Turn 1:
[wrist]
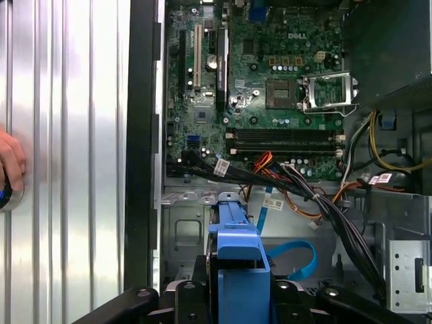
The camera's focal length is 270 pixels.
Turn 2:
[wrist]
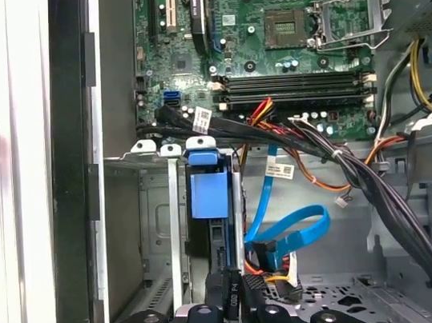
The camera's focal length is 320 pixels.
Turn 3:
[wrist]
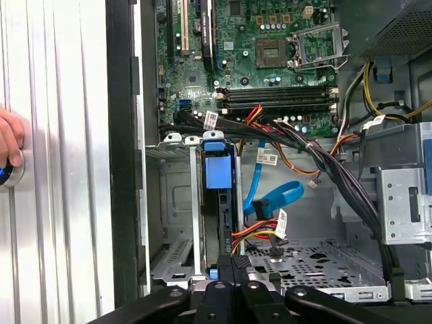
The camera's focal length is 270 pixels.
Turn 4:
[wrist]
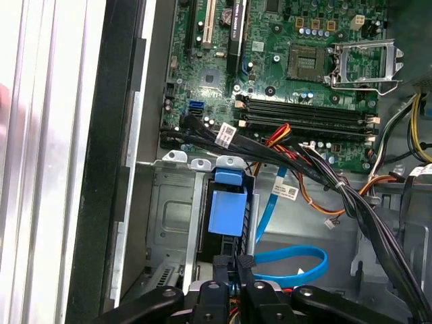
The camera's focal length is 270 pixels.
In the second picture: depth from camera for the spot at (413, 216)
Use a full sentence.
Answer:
The depth of the spot at (413, 216) is 9.1 inches.
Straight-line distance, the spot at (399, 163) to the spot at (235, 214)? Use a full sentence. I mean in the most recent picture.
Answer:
The estimated distance from the spot at (235, 214) to the spot at (399, 163) is 10.2 inches.
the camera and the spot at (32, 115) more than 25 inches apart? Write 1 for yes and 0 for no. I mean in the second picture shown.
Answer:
0
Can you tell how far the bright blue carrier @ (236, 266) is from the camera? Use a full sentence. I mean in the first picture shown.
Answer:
The z-distance from the camera to the bright blue carrier @ (236, 266) is 4.6 inches.
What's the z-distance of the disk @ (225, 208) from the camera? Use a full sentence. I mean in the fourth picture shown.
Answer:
The distance between the lens and the disk @ (225, 208) is 6.7 inches.
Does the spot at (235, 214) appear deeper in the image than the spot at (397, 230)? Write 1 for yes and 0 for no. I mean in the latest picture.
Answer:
0
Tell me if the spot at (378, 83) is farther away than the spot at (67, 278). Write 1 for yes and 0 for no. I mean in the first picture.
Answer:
0
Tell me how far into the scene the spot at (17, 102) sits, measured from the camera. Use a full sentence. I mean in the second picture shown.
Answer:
The spot at (17, 102) is at a depth of 14.4 inches.
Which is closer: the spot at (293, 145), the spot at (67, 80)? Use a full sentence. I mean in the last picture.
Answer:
Of the spot at (293, 145) and the spot at (67, 80), the lower depth value goes to the spot at (293, 145).
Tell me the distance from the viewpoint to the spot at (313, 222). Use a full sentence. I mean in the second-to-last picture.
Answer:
The z-distance from the camera to the spot at (313, 222) is 15.0 inches.
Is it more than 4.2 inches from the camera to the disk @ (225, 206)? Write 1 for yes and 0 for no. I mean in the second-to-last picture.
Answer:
1
